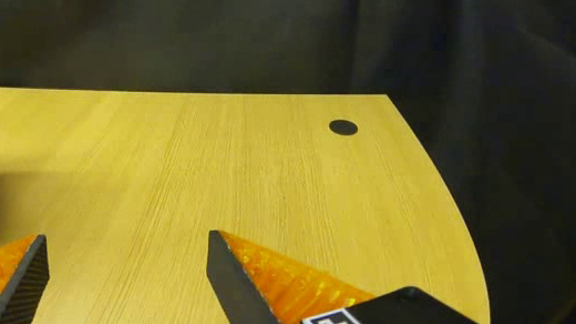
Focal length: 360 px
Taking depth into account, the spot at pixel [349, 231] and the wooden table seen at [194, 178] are 22.9 centimetres apart.
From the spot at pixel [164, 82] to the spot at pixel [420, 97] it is 65.1 centimetres.
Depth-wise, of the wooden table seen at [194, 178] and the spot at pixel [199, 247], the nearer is the spot at pixel [199, 247].
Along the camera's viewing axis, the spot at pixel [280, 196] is 48.8 centimetres out.
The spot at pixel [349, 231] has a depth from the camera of 45.0 centimetres.
